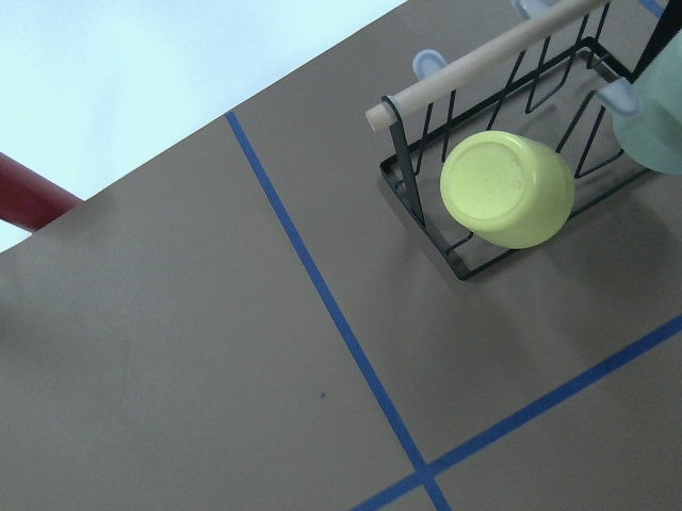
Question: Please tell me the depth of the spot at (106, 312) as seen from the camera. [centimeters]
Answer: Close to 49.7 centimeters.

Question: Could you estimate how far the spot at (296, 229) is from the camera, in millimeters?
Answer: About 479 millimeters.

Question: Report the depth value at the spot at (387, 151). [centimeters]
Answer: Around 48.2 centimeters.

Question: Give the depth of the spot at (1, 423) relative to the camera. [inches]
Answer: The spot at (1, 423) sits about 19.2 inches away.

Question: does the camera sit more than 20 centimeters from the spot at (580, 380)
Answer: yes

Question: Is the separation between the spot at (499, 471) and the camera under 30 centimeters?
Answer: no

